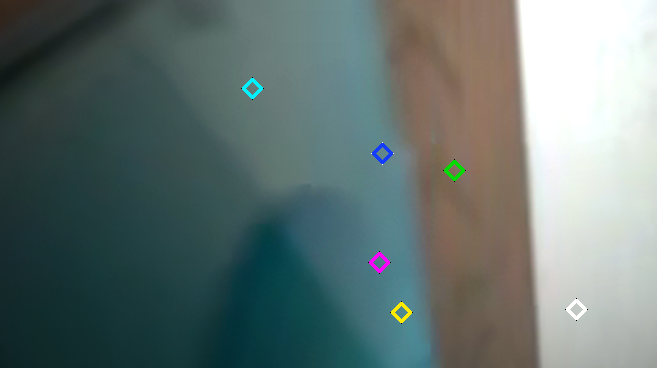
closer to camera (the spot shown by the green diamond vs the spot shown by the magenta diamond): the spot shown by the magenta diamond
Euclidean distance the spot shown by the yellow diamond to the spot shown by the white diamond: 678 mm
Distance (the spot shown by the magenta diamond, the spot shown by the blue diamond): 13 mm
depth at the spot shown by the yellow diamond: 101 mm
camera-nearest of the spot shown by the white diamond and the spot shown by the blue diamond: the spot shown by the blue diamond
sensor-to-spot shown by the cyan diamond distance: 74 mm
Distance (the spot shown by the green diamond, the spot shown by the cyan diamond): 461 mm
